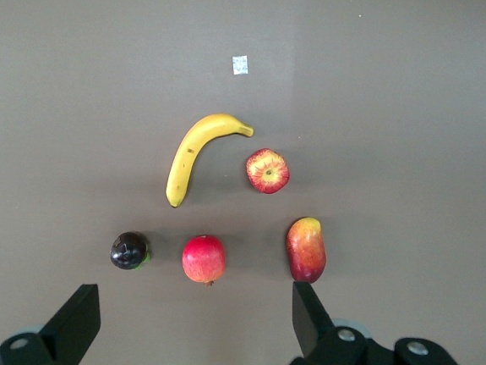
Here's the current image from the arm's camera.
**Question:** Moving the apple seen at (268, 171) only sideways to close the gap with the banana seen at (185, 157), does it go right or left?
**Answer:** left

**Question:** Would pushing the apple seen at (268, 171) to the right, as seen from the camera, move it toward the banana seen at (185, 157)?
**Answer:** no

